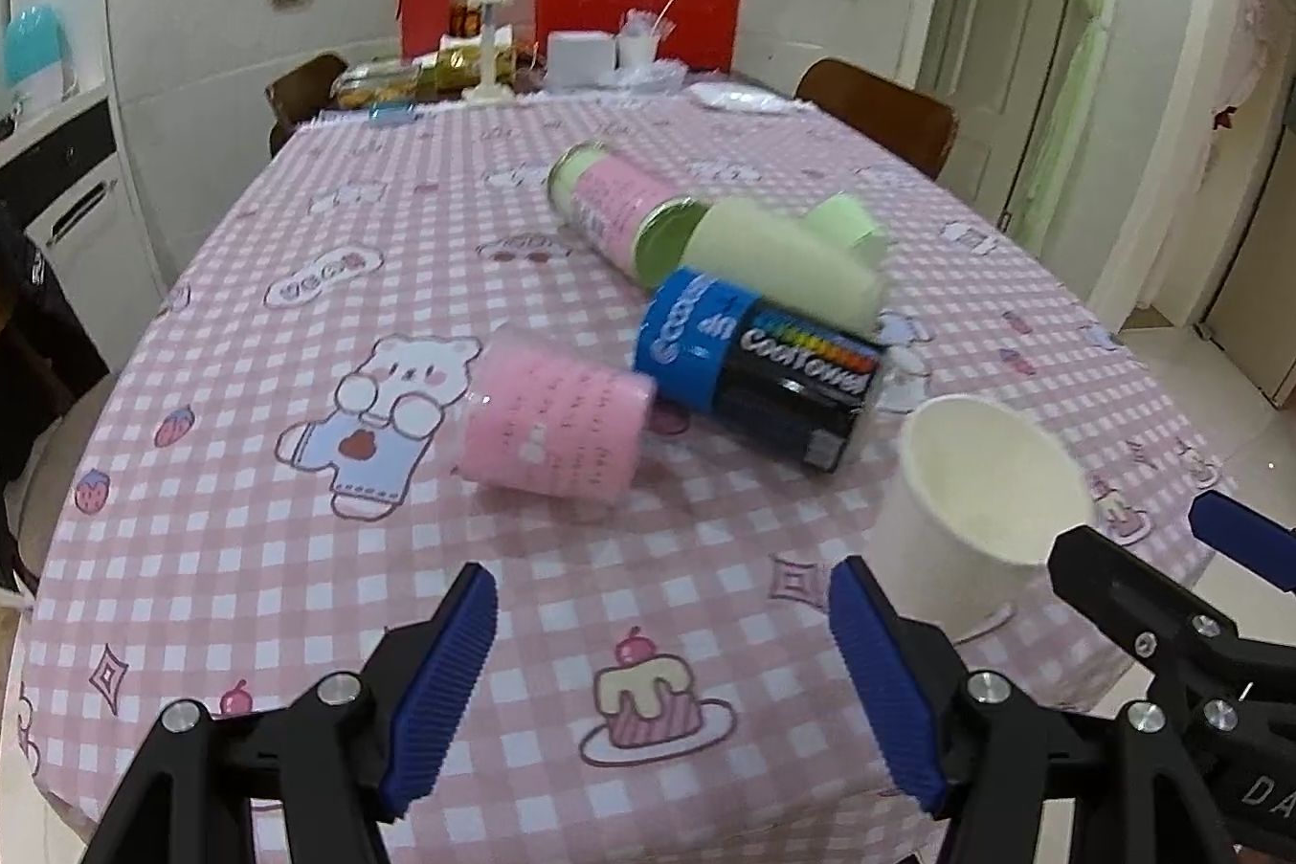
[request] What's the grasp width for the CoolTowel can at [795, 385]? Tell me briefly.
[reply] roughly 5.9 cm
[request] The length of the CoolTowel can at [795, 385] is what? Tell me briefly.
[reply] Roughly 10.8 cm.
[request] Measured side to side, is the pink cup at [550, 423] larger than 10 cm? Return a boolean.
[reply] False
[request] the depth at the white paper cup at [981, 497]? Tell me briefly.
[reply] Estimated at 19.9 cm.
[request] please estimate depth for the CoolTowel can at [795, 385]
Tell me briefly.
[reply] About 24.4 cm.
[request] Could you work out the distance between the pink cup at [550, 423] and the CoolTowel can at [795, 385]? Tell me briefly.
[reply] Best guess: 10.3 cm.
